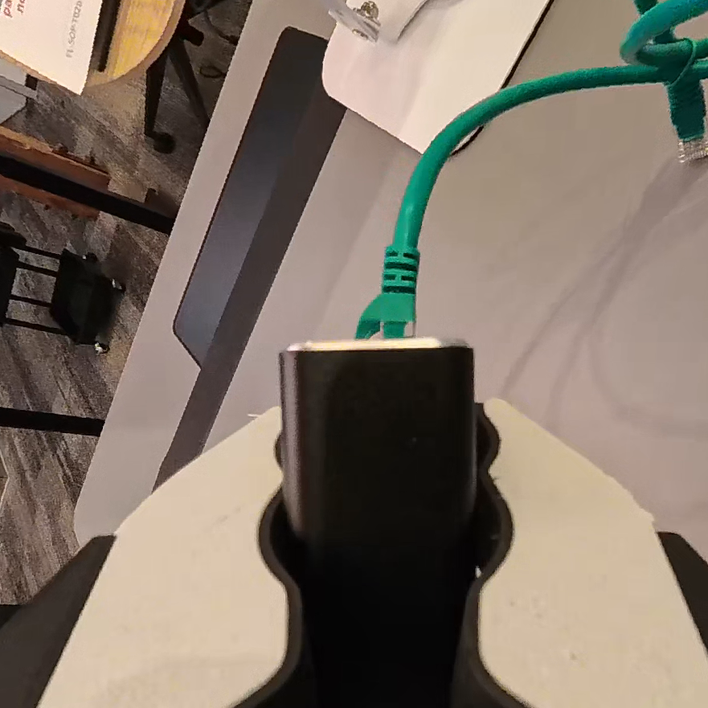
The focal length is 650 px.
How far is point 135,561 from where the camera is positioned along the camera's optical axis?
0.09m

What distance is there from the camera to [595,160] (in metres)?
0.31

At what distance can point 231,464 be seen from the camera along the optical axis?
4.15 inches

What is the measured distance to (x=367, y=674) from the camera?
0.286 feet

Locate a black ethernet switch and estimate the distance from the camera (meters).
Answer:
(378, 485), 0.089 meters

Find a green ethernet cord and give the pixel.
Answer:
[416, 201]

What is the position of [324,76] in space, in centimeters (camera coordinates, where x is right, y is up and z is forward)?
(-1.8, 17.9, 47.8)

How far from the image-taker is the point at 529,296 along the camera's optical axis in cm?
31.9

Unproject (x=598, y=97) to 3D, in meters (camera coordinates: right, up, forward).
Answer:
(0.113, 0.112, 0.314)

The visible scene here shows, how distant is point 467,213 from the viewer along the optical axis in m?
0.36

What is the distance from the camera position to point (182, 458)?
0.54 m

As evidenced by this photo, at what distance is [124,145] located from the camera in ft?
8.75
